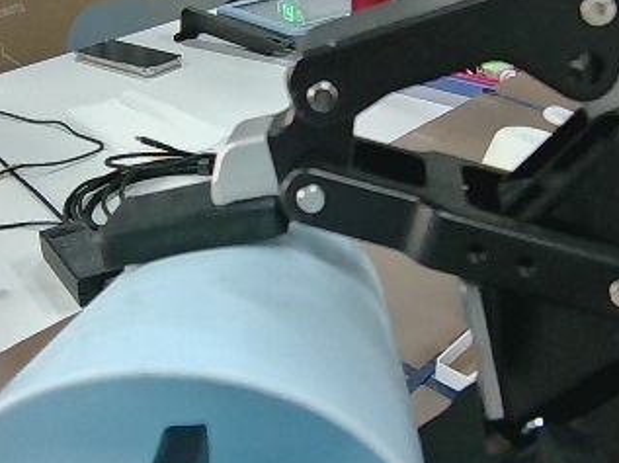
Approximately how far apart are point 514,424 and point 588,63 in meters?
0.073

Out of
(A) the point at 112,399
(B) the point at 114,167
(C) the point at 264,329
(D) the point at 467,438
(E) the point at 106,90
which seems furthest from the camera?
(E) the point at 106,90

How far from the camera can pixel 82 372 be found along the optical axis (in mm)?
144

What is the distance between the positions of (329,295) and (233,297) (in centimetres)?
2.1

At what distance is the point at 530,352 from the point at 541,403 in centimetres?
1.1

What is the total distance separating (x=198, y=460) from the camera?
0.146m

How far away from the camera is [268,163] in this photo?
6.76 inches

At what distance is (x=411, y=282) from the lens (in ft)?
2.371

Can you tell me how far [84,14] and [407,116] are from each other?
7.418 ft

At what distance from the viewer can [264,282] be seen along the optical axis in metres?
0.163

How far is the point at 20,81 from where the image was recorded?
1.323 metres

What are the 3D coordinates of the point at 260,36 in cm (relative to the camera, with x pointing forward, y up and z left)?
(141.1, 30.9, 7.7)

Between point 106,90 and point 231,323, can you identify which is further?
point 106,90

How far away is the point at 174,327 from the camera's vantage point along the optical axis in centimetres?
14.8

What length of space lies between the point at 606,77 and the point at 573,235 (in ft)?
0.097

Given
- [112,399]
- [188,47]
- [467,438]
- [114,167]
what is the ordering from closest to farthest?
[112,399] → [467,438] → [114,167] → [188,47]

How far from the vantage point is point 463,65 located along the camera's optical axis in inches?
6.23

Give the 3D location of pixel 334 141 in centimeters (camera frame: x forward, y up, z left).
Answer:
(16.7, 1.7, -0.5)

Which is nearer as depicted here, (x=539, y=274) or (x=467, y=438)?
(x=539, y=274)

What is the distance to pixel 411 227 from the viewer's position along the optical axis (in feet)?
0.543

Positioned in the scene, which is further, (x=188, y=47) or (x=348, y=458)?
(x=188, y=47)

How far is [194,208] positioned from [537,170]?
67 millimetres

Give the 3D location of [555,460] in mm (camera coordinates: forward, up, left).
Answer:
(149, -36, -39)
